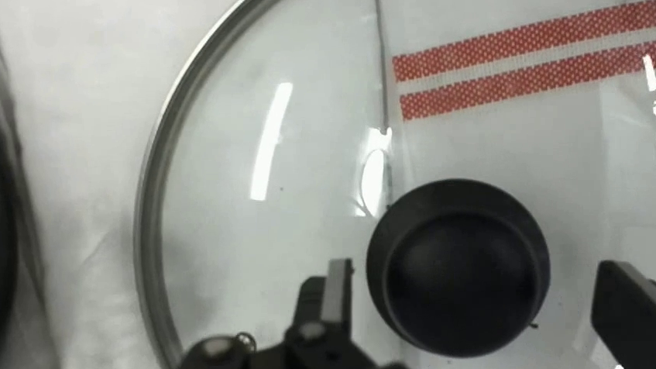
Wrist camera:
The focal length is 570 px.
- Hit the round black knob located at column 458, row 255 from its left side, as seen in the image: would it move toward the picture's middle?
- No
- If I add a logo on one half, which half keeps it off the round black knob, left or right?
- Left
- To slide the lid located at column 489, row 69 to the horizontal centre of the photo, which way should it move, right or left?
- Left
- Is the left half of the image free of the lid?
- Yes
